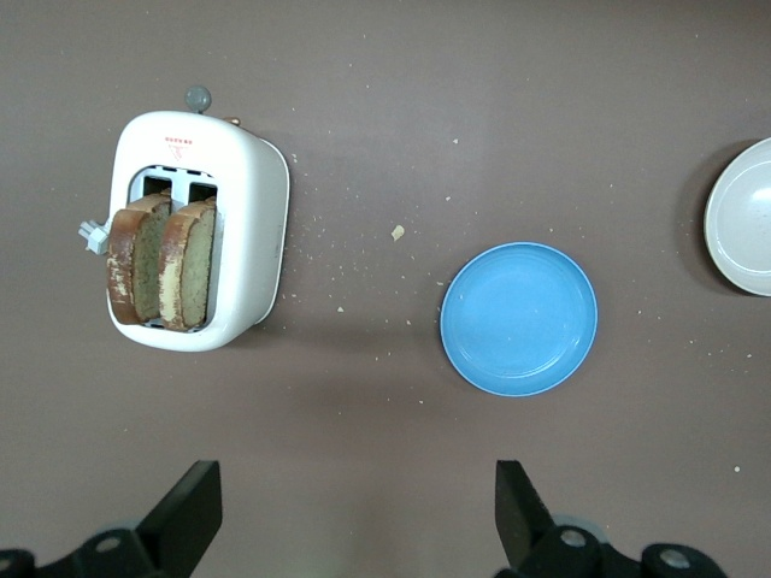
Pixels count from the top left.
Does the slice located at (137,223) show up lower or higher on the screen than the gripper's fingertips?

higher

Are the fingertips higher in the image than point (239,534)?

yes

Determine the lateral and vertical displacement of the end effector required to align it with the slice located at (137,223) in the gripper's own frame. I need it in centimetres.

18.9 left and 10.0 up

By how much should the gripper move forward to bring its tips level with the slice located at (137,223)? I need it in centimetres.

21.3

